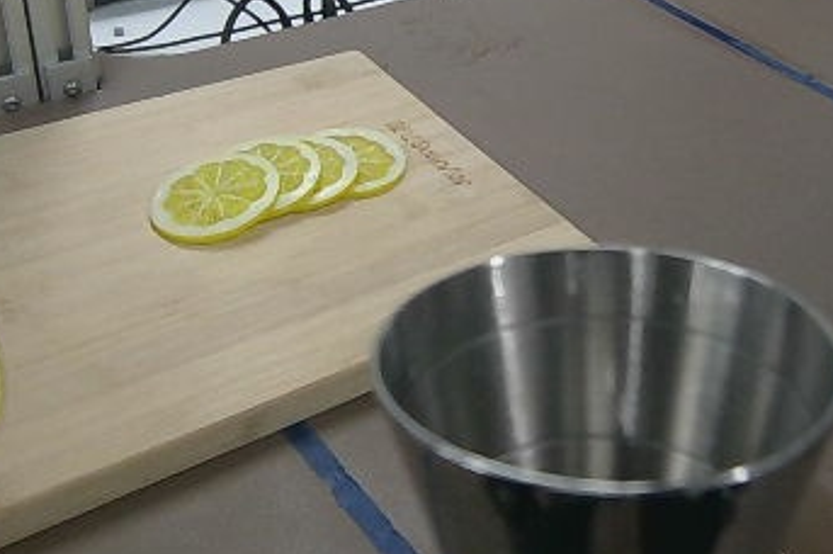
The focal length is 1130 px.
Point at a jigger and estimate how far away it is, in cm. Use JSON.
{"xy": [615, 416], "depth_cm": 14.7}
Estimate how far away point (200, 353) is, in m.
0.436
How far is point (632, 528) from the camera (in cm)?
10.3
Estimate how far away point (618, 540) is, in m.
0.104
